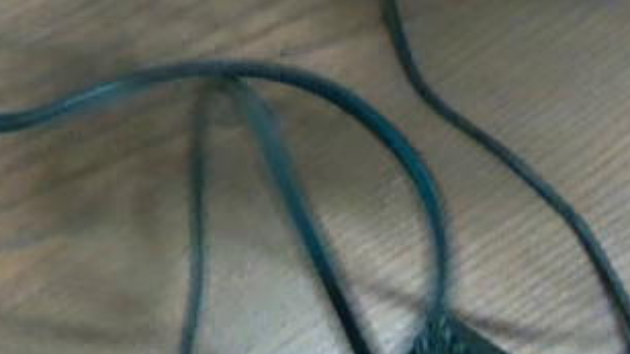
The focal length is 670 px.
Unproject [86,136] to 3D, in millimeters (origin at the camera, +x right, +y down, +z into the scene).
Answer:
(-99, -17, 276)

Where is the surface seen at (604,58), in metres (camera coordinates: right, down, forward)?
(0.122, -0.052, 0.309)

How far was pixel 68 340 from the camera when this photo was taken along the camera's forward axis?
25.7cm

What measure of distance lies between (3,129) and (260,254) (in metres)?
0.125

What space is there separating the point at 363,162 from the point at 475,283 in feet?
0.209

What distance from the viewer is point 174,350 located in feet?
0.855

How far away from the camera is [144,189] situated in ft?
0.898

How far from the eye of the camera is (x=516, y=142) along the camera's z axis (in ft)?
0.971

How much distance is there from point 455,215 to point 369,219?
34 mm

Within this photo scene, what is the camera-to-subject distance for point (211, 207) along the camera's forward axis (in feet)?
0.903

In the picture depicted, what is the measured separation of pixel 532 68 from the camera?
30.5 cm

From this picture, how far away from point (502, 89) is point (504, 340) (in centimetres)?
10.3

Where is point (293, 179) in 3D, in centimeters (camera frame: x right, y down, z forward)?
(-1.0, 0.1, 28.2)

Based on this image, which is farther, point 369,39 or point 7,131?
point 369,39

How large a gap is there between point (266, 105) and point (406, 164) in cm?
6.3

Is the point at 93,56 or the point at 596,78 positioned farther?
the point at 596,78

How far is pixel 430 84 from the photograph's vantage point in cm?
29.8

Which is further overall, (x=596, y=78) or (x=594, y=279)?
(x=596, y=78)

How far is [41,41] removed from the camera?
28.4cm

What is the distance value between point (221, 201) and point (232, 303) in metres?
0.041

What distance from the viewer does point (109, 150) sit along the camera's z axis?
0.276 metres
